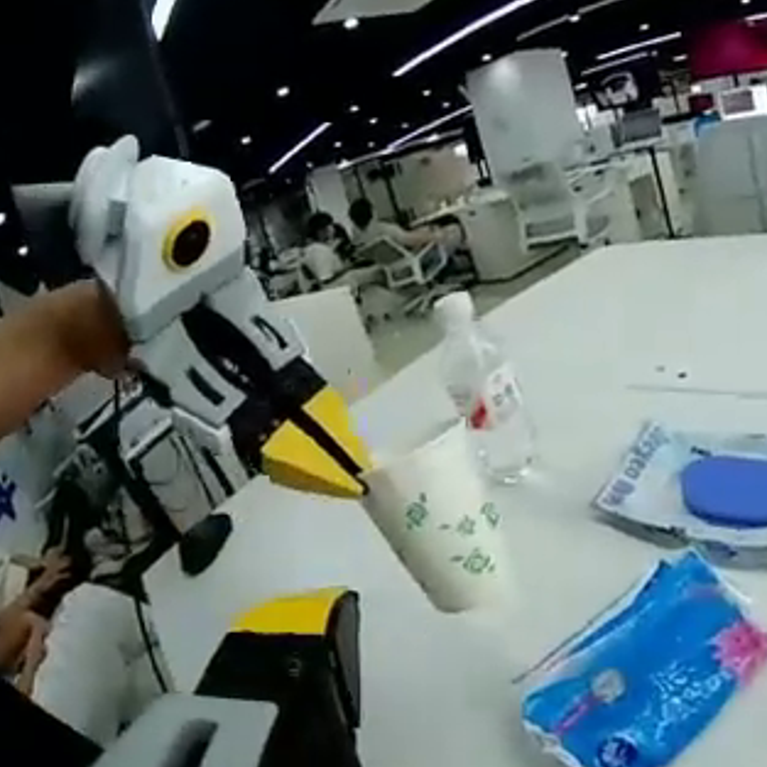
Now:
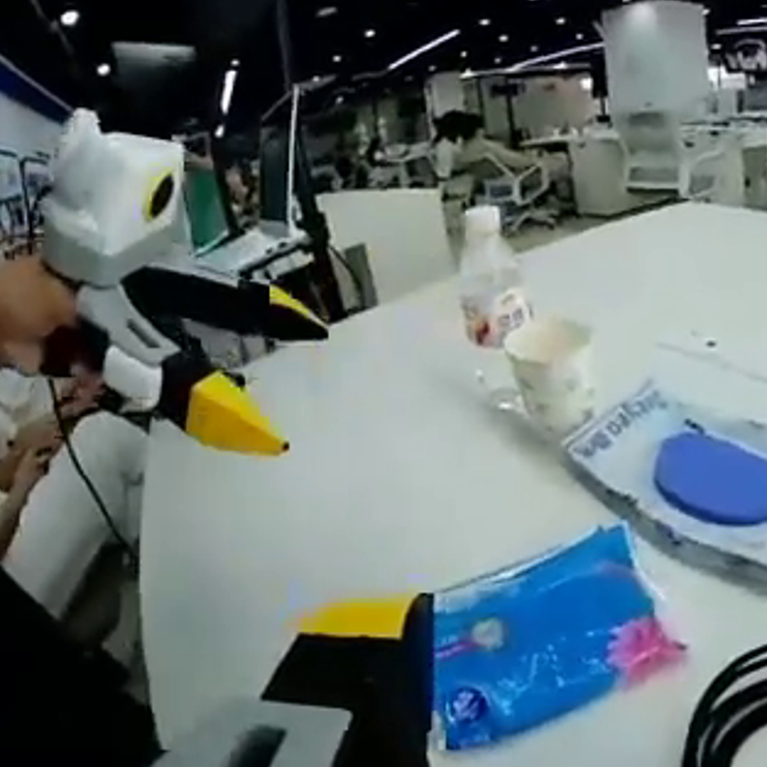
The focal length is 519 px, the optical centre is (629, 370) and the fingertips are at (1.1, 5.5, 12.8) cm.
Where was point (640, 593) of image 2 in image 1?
[726, 603]
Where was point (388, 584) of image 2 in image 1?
[475, 674]
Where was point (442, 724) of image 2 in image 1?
out of view
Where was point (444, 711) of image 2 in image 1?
out of view
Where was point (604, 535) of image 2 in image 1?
[673, 566]
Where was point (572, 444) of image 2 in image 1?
[598, 498]
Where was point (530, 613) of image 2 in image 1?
[638, 654]
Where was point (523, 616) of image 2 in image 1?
[632, 659]
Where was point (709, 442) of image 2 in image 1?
[720, 461]
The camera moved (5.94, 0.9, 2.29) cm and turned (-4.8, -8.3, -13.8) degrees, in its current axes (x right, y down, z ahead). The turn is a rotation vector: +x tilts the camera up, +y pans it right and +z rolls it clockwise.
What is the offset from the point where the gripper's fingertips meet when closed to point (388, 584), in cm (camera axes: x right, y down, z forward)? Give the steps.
In image 1: (475, 674)
Lens distortion: large, but it has little effect on this depth
Corrected for the turn = (475, 674) rotated by (4.8, 8.3, 13.8) degrees = (501, 576)
Parallax in x = 501 − 388 = 113 px
Pixels from centre = 501 − 629 = -128 px
Depth = (focal length × move right − pixels from centre × move ahead) / parallax = (519 × 5.94 − (-128) × 2.29) / 113 = (3082.86 − (-293.12)) / 113 = 3375.98 / 113 = 29.9 cm
Right of the camera ≈ -16.2 cm
Down from the camera ≈ 14.3 cm
From the fingertips = (right, down, depth) − fingertips = (-16.2, 14.3, 29.9) − (1.1, 5.5, 12.8) = (-17.3, 8.8, 17.1) cm
Between the fingers? no
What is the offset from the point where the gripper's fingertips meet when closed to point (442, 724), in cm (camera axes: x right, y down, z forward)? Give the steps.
In image 1: out of view, so can't triangulate
Estimated depth ≈ 19.8 cm
Right of the camera ≈ -9.2 cm
Down from the camera ≈ 17.3 cm
From the fingertips = (right, down, depth) − fingertips = (-9.2, 17.3, 19.8) − (1.1, 5.5, 12.8) = (-10.3, 11.8, 7.0) cm
Between the fingers? no
